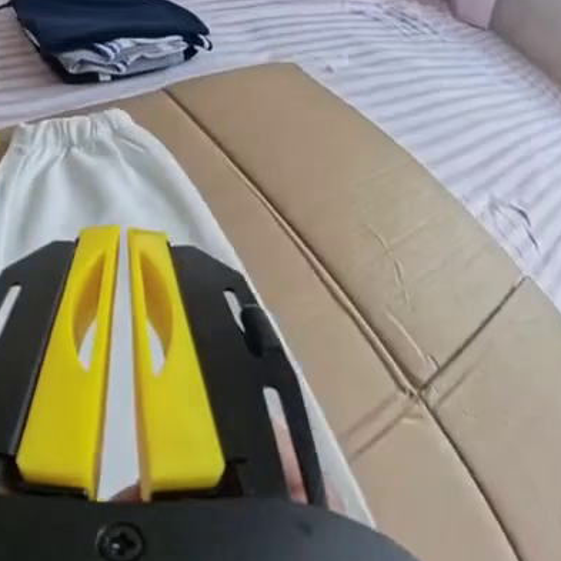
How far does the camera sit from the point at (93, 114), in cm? The point at (93, 114) sits 58.1 cm from the camera.
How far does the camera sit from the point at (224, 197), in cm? The point at (224, 197) sits 59.9 cm from the camera.
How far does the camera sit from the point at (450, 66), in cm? The point at (450, 66) sits 125.6 cm from the camera.
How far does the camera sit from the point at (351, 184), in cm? The point at (351, 184) sits 71.0 cm from the camera.
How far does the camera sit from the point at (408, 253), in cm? The point at (408, 253) sits 66.2 cm from the camera.
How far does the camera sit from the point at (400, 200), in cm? The point at (400, 200) sits 72.8 cm from the camera.
